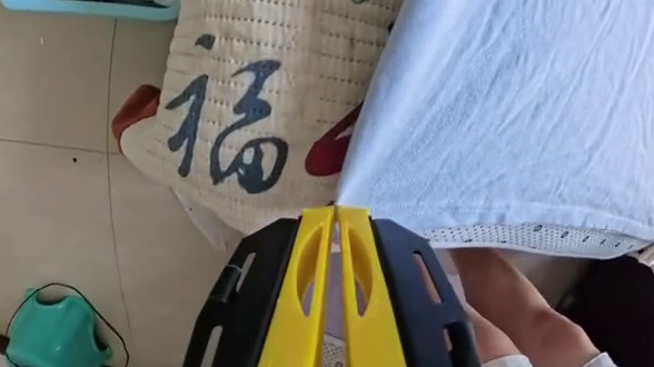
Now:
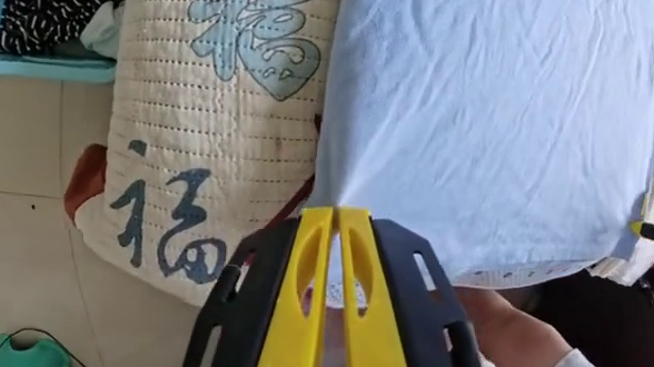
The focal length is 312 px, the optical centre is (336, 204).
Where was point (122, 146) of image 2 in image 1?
[188, 45]
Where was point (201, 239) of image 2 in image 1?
[262, 138]
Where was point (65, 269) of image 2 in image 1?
[100, 224]
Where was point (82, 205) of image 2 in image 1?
[132, 125]
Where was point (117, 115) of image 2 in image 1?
[184, 18]
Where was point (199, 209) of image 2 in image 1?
[264, 104]
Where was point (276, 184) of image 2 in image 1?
[347, 83]
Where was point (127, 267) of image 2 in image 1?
[173, 180]
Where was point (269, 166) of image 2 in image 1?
[341, 64]
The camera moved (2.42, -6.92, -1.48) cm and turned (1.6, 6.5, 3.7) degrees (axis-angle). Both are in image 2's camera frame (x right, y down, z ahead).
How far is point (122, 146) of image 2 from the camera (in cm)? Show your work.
Same point in image 1: (188, 45)
Lens distortion: too large to triangulate
Estimated depth ~ 22.7 cm
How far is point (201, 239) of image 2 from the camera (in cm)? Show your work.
Same point in image 1: (262, 138)
Lens distortion: too large to triangulate
Estimated depth ~ 24.4 cm
